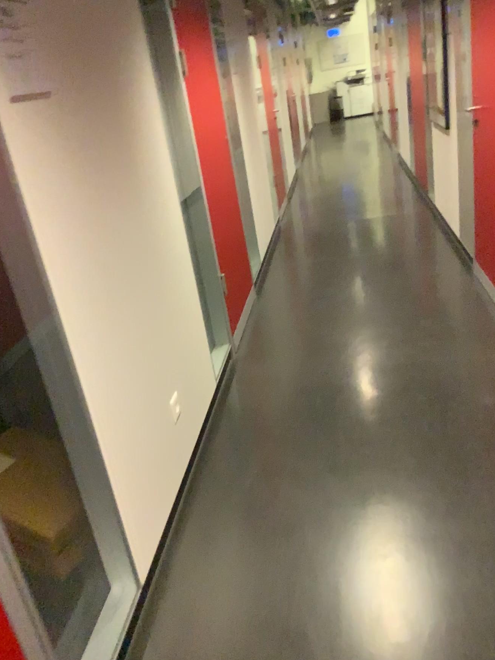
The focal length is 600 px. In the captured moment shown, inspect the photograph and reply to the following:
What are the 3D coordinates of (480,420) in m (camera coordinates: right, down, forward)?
(0.95, 0.37, 2.48)

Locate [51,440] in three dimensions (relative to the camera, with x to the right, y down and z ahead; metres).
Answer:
(-0.78, 0.44, 2.38)

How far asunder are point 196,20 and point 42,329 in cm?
263

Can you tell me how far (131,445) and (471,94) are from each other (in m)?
2.85

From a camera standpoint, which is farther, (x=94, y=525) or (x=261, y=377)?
(x=261, y=377)

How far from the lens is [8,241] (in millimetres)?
1408

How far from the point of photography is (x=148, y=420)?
2.04 m

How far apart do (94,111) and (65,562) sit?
1469 mm

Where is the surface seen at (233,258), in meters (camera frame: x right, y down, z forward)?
(-0.09, -0.45, 3.82)

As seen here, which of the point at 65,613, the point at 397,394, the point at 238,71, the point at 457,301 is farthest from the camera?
the point at 238,71

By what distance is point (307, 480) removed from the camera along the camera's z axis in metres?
2.31

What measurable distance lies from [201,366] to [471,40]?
89.8 inches

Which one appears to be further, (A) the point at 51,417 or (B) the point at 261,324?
(B) the point at 261,324

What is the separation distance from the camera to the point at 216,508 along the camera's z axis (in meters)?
2.24

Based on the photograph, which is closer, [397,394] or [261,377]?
[397,394]

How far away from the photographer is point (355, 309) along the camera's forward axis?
378 centimetres

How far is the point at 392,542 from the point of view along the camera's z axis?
6.40 ft

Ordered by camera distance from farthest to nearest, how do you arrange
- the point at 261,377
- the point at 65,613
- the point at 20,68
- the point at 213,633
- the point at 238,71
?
the point at 238,71
the point at 261,377
the point at 65,613
the point at 213,633
the point at 20,68

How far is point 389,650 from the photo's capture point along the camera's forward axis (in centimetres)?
161

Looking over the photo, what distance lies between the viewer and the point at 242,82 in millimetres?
4697

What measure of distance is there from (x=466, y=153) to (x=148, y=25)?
222 cm

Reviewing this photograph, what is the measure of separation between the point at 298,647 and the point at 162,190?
1.71 meters

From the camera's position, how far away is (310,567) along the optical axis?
1.91 m
